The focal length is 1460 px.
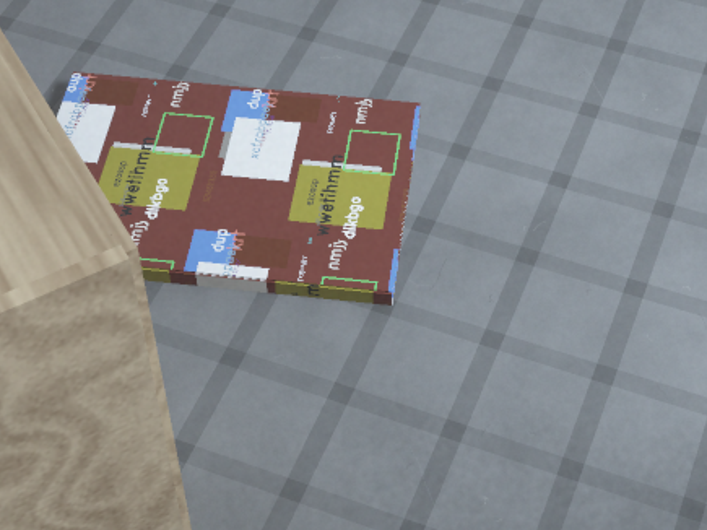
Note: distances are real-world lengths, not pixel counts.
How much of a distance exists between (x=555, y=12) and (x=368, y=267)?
0.227 meters

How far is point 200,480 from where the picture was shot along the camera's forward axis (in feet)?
2.132

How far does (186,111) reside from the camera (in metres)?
0.783

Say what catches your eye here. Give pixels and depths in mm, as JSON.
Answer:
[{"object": "book", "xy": [251, 182], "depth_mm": 750}]

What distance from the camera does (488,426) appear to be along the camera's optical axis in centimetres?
66.7

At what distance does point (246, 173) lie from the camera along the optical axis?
754mm

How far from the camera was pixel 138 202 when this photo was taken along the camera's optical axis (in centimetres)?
74.2

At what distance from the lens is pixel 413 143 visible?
767mm

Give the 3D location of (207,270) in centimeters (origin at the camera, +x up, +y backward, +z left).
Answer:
(-0.3, -71.3, 7.1)

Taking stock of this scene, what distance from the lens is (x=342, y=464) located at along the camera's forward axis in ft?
2.148

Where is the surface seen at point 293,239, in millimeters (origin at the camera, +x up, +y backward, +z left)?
(13, -725, 30)

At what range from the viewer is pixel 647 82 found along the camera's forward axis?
80.9 cm

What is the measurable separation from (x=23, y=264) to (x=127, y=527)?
0.125 meters
